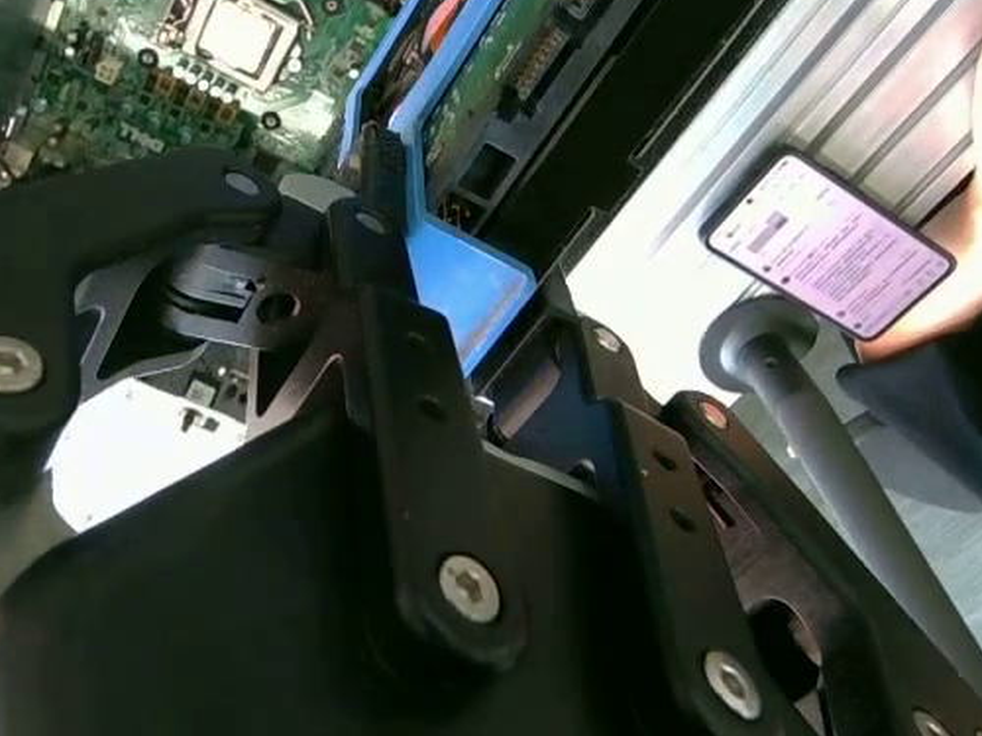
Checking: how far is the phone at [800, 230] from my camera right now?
The camera is 487 millimeters from the phone at [800, 230].
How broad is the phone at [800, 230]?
Approximately 80 millimeters.
